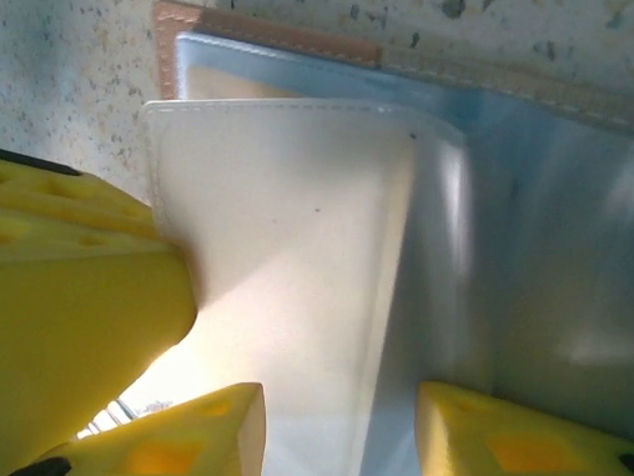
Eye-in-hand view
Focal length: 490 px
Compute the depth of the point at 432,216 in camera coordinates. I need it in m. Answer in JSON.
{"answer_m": 0.078}
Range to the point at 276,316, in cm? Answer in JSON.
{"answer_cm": 10.7}
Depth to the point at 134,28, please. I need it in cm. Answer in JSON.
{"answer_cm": 12.7}
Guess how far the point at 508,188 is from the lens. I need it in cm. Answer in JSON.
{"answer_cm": 6.9}
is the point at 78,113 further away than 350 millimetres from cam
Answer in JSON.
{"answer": false}
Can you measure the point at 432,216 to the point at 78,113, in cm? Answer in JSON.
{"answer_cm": 13.9}
